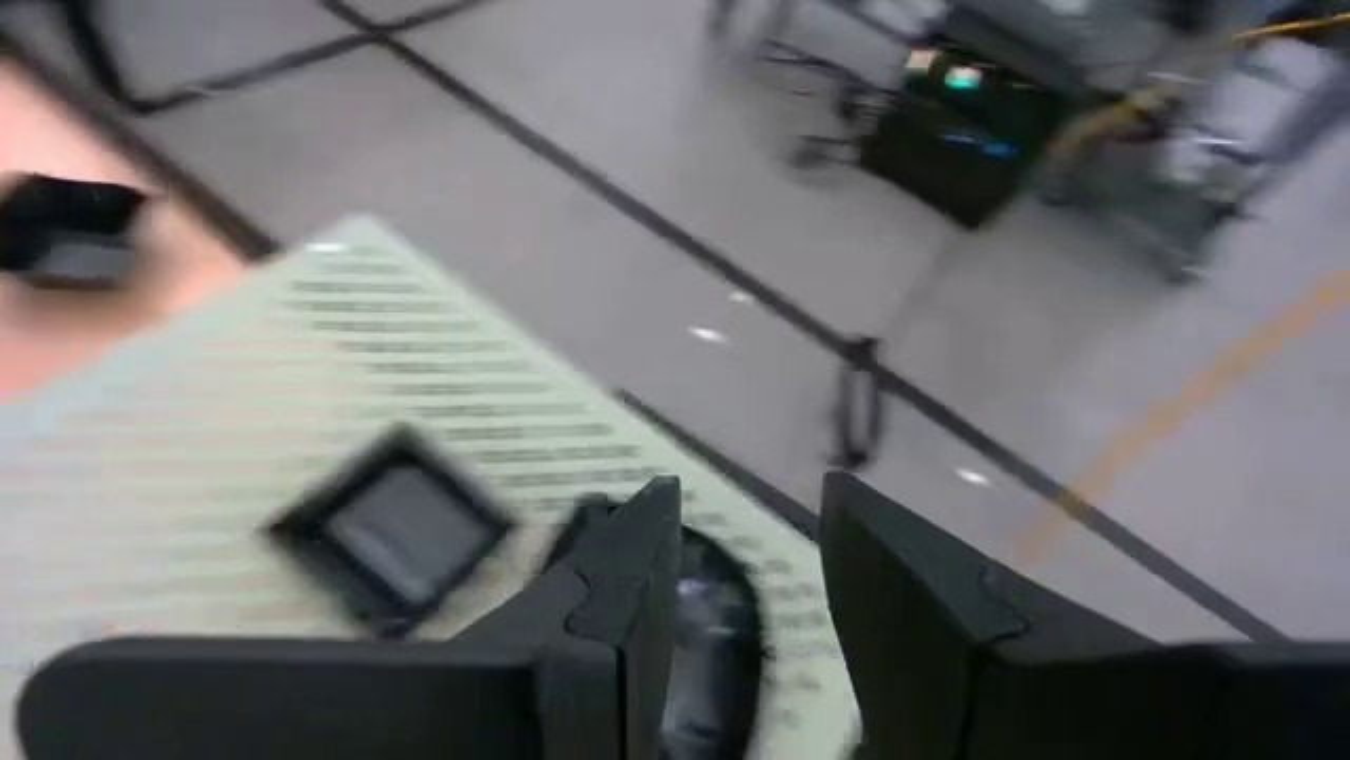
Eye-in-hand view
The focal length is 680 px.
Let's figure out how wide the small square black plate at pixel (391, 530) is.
6.0 cm
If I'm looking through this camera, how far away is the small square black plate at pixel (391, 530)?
24.1 cm
